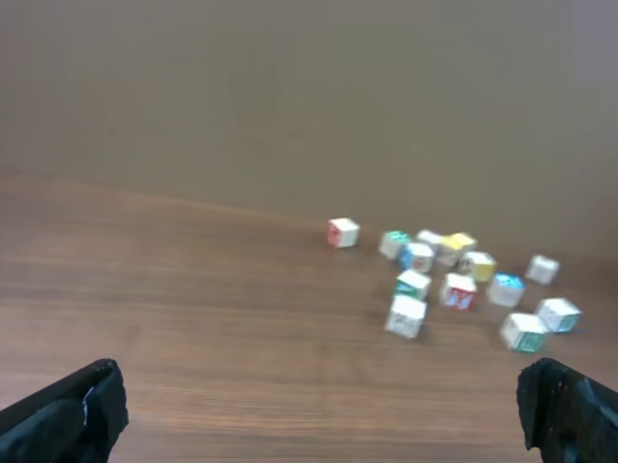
Operator: Based on the image, is the whitish cube located at (506, 288) less than 1.8 cm across?
Robot: No
Operator: How should the whitish cube located at (506, 288) be displaced, using the camera's left/right, up/down and forward/back directions, so that it sits where the pale numbered cube located at (558, 313) is? (Unit: centimetres) Use signs: + is right and down and forward.
Robot: [4.9, 2.5, -3.1]
